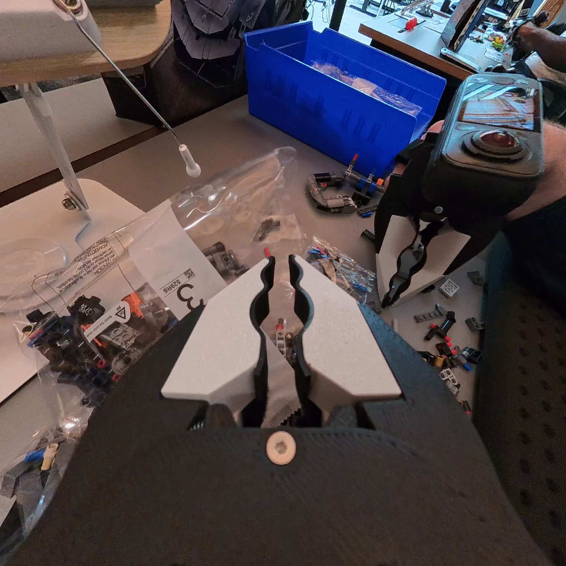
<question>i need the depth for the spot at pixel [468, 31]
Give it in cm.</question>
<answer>116.9 cm.</answer>
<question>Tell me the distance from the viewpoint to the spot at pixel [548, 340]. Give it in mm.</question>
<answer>260 mm.</answer>
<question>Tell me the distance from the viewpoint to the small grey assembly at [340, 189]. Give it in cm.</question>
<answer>36.7 cm.</answer>
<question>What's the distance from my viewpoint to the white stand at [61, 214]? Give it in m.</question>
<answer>0.247 m.</answer>
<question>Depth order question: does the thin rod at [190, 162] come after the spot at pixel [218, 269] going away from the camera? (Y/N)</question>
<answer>N.</answer>
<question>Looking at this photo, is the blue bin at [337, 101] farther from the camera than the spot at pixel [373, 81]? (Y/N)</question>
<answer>N.</answer>
